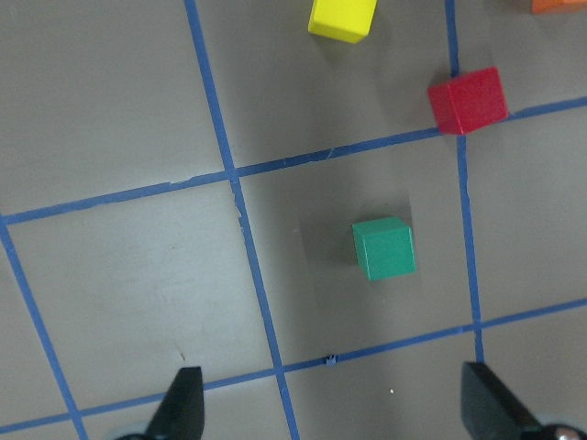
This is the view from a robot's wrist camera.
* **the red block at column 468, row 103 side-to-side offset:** 0.158 m right
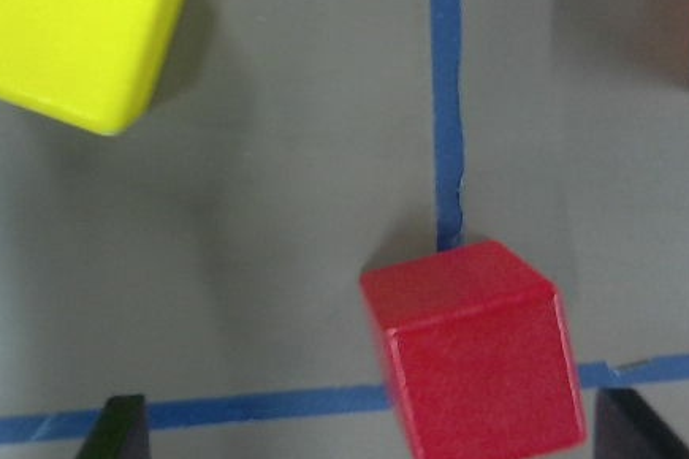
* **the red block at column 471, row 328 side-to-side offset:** 0.031 m right
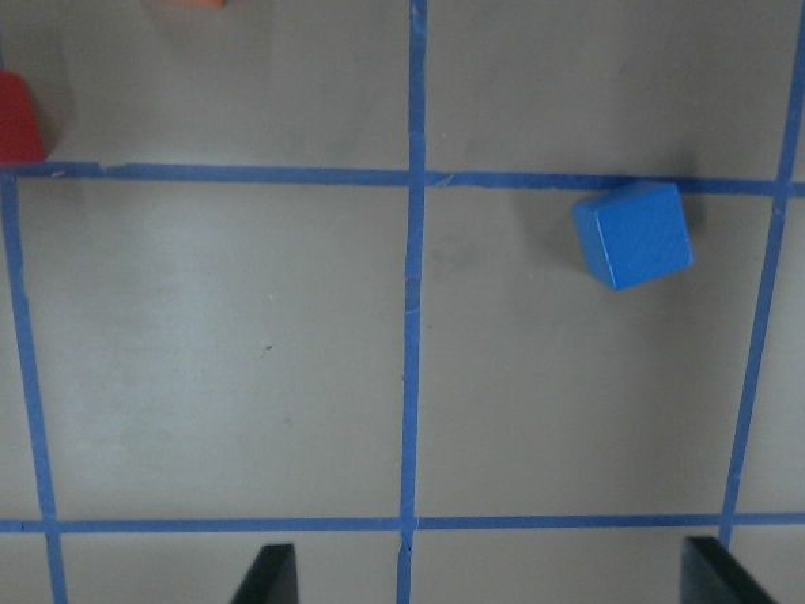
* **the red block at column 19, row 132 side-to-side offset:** 0.246 m left
